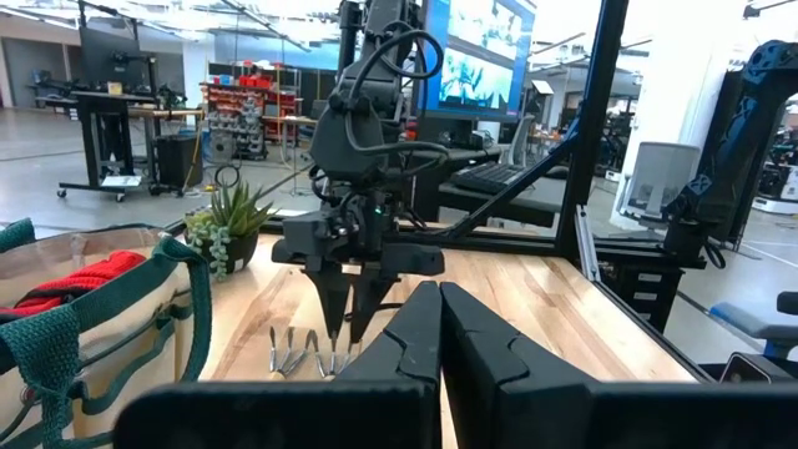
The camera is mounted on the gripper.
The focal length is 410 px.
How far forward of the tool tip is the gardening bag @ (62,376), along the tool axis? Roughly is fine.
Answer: 2 inches.
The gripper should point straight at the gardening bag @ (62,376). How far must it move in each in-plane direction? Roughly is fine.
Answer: Left 6 inches, then down 3 inches.
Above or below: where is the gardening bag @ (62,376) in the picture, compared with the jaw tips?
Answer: Below.
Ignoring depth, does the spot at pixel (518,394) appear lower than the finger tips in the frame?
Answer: Yes.
